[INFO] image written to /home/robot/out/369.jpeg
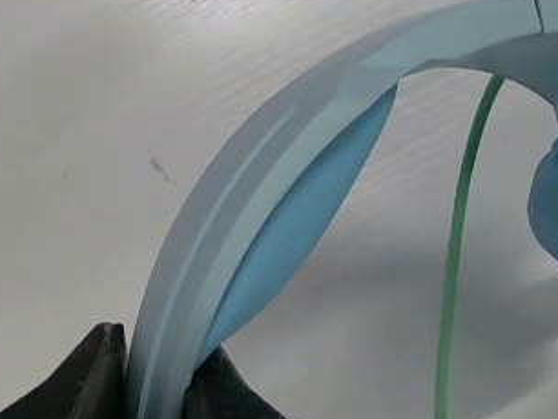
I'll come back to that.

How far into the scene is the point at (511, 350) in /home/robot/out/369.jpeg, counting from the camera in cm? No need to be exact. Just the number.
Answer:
30
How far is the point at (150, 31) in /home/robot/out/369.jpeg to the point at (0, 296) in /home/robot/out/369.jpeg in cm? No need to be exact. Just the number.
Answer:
12
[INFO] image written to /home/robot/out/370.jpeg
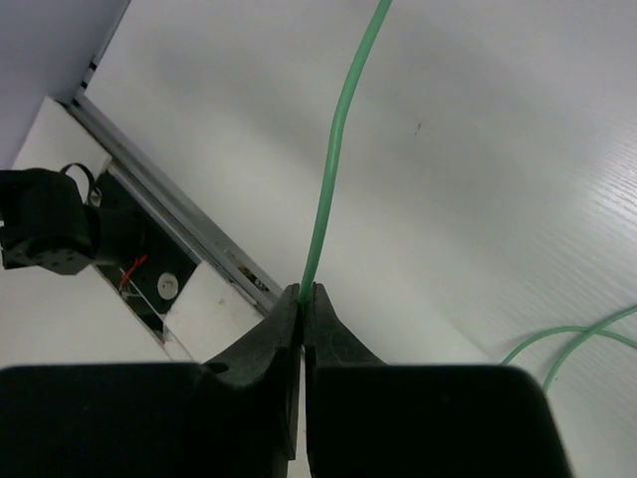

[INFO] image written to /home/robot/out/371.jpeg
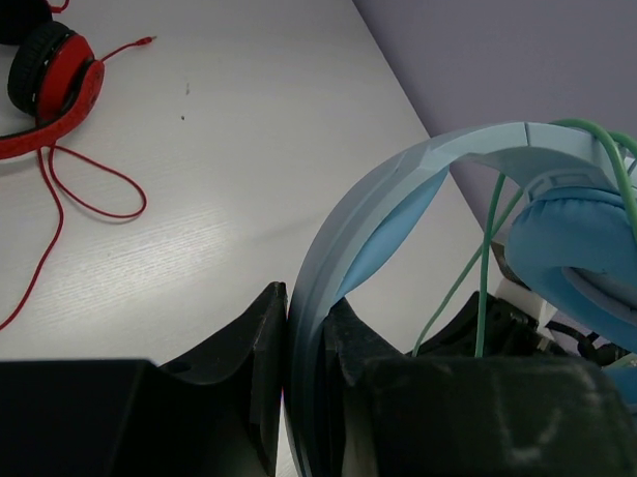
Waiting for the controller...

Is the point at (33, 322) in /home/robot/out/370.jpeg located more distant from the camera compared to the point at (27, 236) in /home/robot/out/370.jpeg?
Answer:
Yes.
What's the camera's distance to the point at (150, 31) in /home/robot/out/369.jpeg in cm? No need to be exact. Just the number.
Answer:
28
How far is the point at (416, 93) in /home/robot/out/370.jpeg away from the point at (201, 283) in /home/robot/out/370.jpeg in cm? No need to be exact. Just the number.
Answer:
28
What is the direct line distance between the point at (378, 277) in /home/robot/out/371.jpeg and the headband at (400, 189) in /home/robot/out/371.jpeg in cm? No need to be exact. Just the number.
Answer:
46
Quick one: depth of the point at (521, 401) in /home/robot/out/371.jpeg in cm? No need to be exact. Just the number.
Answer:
3
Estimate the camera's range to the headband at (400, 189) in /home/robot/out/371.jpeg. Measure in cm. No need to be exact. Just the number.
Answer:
12
